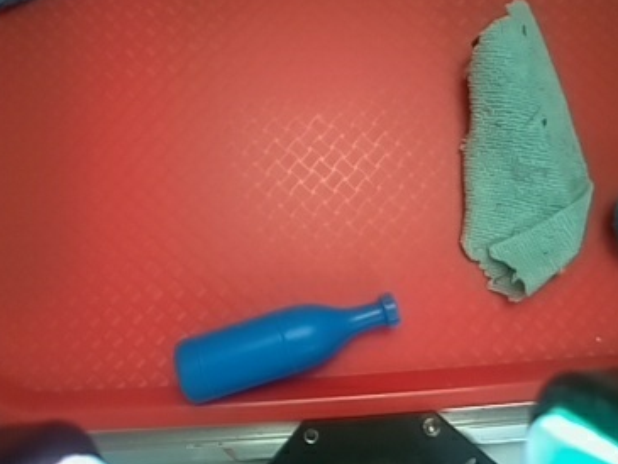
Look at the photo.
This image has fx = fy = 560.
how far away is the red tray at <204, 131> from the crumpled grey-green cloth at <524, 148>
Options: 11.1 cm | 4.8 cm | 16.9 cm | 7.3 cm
16.9 cm
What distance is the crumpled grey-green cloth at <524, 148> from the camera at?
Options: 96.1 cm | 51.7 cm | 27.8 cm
27.8 cm
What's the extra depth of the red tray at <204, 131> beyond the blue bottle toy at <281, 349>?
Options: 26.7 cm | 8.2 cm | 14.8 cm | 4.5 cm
4.5 cm
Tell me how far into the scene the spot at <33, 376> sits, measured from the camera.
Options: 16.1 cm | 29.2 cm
29.2 cm
